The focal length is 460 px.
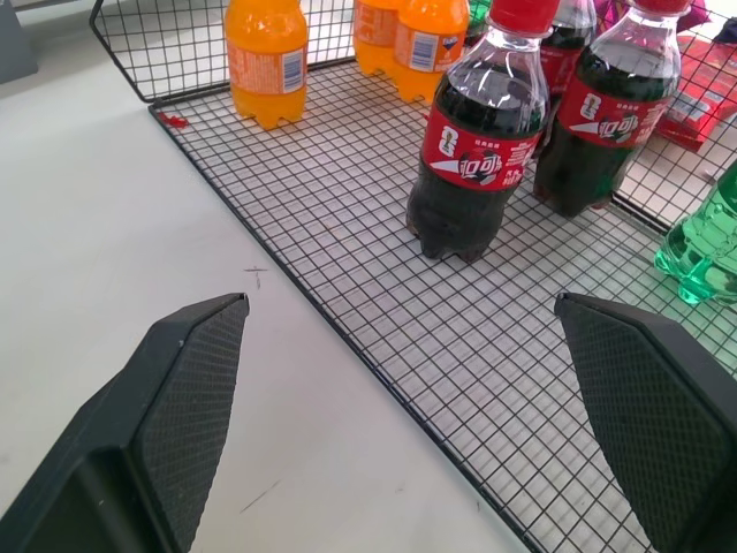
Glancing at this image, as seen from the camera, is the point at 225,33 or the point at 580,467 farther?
the point at 225,33

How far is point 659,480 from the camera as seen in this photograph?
0.068m

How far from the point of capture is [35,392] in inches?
8.41

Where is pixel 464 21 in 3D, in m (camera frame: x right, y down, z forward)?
(0.087, -0.223, 0.390)

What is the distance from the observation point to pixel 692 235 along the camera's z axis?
27.9 cm

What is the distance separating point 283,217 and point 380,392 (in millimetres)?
142

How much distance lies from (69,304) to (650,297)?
36.0cm

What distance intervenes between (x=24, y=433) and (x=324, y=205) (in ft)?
0.701

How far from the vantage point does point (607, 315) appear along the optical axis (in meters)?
0.081

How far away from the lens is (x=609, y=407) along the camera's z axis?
0.080 meters

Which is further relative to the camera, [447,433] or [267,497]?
[447,433]

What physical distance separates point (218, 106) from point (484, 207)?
0.261 metres

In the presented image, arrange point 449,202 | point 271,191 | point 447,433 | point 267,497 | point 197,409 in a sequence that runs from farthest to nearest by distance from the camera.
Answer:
point 271,191, point 449,202, point 447,433, point 267,497, point 197,409

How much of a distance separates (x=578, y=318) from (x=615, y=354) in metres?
0.014

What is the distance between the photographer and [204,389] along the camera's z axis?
75 millimetres

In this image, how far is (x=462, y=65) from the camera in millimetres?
230

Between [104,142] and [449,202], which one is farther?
[104,142]

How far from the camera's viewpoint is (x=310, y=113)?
15.97 inches

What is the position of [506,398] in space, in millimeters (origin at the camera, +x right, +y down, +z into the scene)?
(77, 65, 244)

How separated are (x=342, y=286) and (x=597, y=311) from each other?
7.97 inches

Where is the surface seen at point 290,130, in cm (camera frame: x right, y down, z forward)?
(-6.2, -12.5, 38.5)

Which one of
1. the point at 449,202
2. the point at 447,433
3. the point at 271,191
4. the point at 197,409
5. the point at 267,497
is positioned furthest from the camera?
the point at 271,191

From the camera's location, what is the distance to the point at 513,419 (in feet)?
0.775
